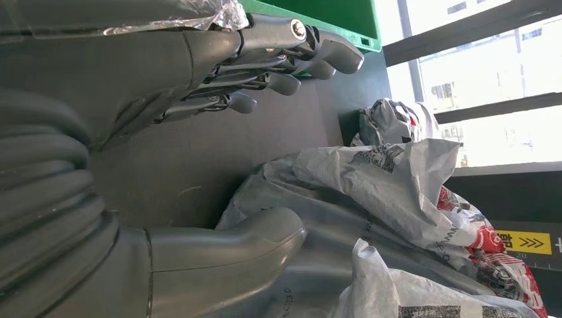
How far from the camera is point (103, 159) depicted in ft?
0.599

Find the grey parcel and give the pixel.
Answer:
(371,192)
